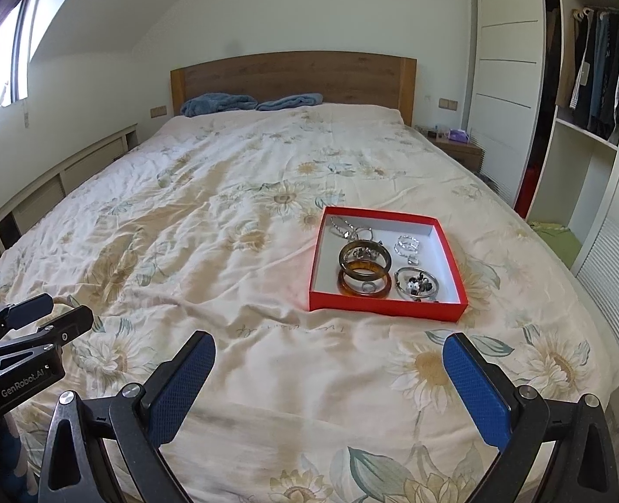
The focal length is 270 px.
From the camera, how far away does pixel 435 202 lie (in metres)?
0.538

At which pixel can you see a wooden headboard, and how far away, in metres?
(292, 74), 1.622 metres

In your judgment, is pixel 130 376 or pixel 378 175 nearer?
pixel 130 376

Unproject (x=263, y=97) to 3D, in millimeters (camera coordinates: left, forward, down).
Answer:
(351, 1716, -1122)

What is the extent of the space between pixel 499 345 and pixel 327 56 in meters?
1.989

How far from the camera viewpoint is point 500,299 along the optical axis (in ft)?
1.042

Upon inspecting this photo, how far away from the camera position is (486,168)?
157.4cm

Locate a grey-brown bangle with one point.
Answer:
[365,256]

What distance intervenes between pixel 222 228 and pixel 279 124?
0.968m

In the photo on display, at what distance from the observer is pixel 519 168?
119.8 centimetres

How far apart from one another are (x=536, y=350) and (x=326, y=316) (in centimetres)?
28.7

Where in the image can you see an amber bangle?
(364, 283)

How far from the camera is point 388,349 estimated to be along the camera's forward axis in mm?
277

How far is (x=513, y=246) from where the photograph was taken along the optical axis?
0.405m

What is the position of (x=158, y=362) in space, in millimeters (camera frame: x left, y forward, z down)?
(170, 246, 122)

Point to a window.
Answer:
(1, 68)

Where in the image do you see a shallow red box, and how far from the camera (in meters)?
(387, 303), 0.308 meters

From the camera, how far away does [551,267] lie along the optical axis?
0.348 metres

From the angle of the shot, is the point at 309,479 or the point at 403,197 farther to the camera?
the point at 403,197

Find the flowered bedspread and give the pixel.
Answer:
(219,238)

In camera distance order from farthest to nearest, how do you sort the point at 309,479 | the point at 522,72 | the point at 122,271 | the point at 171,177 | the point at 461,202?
1. the point at 522,72
2. the point at 171,177
3. the point at 461,202
4. the point at 122,271
5. the point at 309,479

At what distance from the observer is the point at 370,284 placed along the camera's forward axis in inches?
14.57

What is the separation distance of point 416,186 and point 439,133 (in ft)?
5.121
